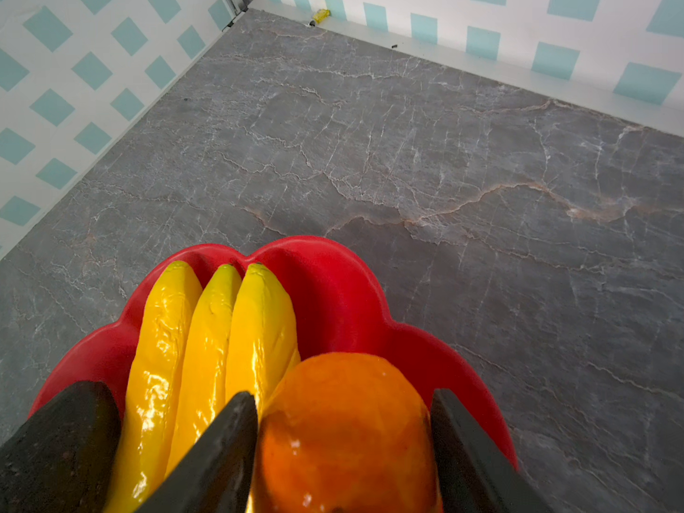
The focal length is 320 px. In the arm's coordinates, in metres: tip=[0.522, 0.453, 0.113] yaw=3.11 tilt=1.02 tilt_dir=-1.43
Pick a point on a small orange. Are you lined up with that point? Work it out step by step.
Small orange: at (346, 467)
Where the gripper would land if lowered vertically: (340, 413)
Offset right in the picture ≈ 0.007 m
Offset up in the picture ≈ -0.011 m
Picture right, in the arm's axes = (cos(yaw), sin(yaw)) = (cos(3.11), sin(3.11)) = (-1.000, 0.032)
Picture up, in the arm's axes = (-sin(yaw), cos(yaw)) = (-0.032, -1.000)
Move = offset right * picture right + offset up * picture up = 0.007 * (-1.000, 0.032) + (-0.011) * (-0.032, -1.000) = (-0.007, 0.011) m
Target = tip + move = (0.522, 0.453) + (-0.007, 0.011) = (0.515, 0.464) m
Length of the move = sqrt((-0.007)^2 + 0.011^2) = 0.013 m
Lined up (within 0.02 m)? 0.013 < 0.02, so yes
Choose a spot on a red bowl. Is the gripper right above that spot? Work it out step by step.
Red bowl: at (334, 289)
Where the gripper would land if lowered vertically: (340, 413)
Offset right in the picture ≈ -0.017 m
Offset up in the picture ≈ 0.056 m
Picture right, in the arm's axes = (cos(yaw), sin(yaw)) = (cos(3.11), sin(3.11)) = (-1.000, 0.032)
Picture up, in the arm's axes = (-sin(yaw), cos(yaw)) = (-0.032, -1.000)
Move = offset right * picture right + offset up * picture up = -0.017 * (-1.000, 0.032) + 0.056 * (-0.032, -1.000) = (0.015, -0.057) m
Target = tip + move = (0.522, 0.453) + (0.015, -0.057) = (0.537, 0.396) m
Length of the move = sqrt(0.015^2 + (-0.057)^2) = 0.059 m
Lined up (within 0.02 m)? 0.059 >= 0.02, so no
